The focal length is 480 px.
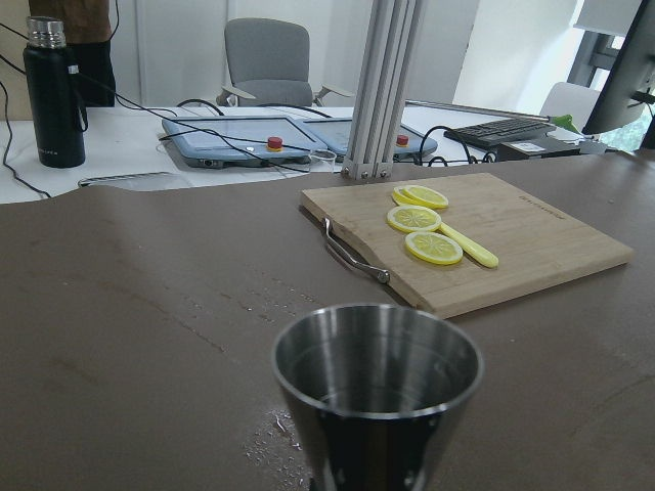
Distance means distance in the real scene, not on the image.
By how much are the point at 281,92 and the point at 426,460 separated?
84.92 inches

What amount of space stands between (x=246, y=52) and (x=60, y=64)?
1444 millimetres

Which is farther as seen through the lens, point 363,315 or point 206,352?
point 206,352

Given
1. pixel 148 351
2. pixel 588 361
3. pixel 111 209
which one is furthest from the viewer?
pixel 111 209

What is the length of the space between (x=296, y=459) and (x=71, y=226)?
31.8 centimetres

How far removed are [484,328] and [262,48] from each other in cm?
197.0

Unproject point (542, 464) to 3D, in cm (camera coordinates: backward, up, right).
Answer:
(-29.8, -13.6, 13.5)

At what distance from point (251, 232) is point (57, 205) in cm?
19.5

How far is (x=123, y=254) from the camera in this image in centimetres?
42.4

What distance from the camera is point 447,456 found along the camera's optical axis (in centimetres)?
29.3

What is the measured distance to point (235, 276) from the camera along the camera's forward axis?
42.2cm

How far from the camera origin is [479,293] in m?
0.428

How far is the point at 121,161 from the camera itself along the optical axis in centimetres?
85.7

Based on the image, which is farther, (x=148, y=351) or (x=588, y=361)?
(x=588, y=361)

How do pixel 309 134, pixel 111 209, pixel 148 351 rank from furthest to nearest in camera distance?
pixel 309 134
pixel 111 209
pixel 148 351

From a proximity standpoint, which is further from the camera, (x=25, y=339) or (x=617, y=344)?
(x=617, y=344)

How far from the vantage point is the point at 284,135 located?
101.5cm

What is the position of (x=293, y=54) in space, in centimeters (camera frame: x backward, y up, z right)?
(-218.9, 89.1, -16.0)

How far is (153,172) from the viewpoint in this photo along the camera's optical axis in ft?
2.735

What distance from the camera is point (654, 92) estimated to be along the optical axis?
48.54 inches

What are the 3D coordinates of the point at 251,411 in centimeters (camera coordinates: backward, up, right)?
(-30.0, -10.3, -4.8)

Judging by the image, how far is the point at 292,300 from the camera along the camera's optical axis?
405mm

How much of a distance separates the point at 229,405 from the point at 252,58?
6.631 ft
